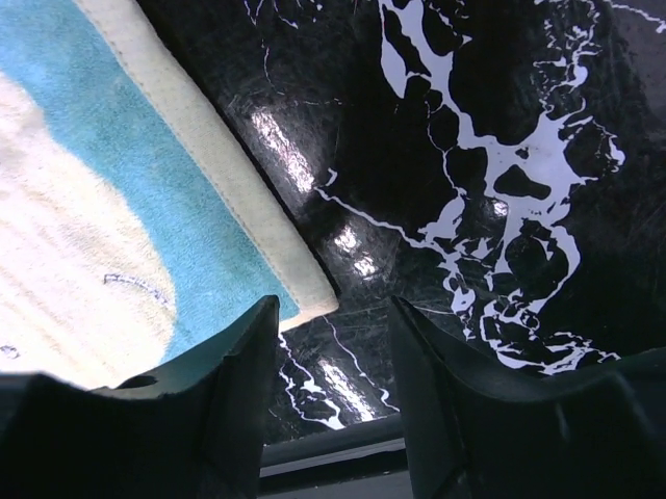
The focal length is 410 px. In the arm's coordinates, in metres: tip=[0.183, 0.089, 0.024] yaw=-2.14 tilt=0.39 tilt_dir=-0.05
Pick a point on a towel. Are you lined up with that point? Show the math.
Towel: pixel (144, 233)
Spot straight below the gripper: (341, 280)
Gap right in the picture ~ -0.082 m
Gap up in the picture ~ 0.015 m
Picture right, in the arm's axes = (cos(yaw), sin(yaw)) = (cos(-2.14), sin(-2.14)) = (-0.539, -0.842)
Picture up, in the arm's axes = (-sin(yaw), cos(yaw)) = (0.842, -0.539)
Move = gap right * picture right + gap up * picture up = -0.082 * (-0.539, -0.842) + 0.015 * (0.842, -0.539) = (0.057, 0.061) m
New position = tip + move = (0.183, 0.089) + (0.057, 0.061) = (0.240, 0.150) m
Length of the move = sqrt(0.057**2 + 0.061**2) = 0.083 m
Lined up (within 0.02 m)? 0.083 >= 0.02, so no
